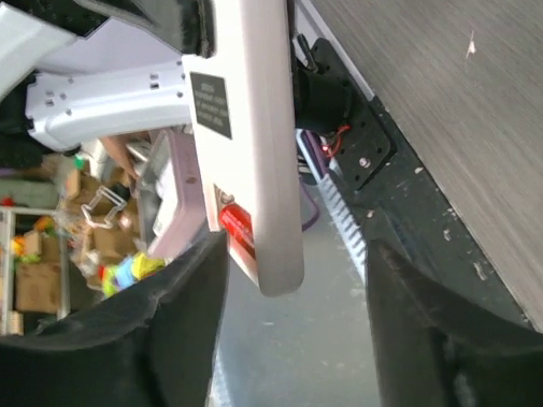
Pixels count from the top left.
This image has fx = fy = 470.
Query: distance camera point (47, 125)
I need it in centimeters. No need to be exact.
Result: 45 centimeters
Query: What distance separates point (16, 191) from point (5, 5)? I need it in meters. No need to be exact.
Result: 4.37 meters
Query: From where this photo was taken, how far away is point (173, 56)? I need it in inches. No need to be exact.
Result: 30 inches
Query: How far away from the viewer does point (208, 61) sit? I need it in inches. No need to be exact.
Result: 5 inches
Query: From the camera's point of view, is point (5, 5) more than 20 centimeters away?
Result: Yes
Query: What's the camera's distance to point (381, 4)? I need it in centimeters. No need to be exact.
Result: 48 centimeters
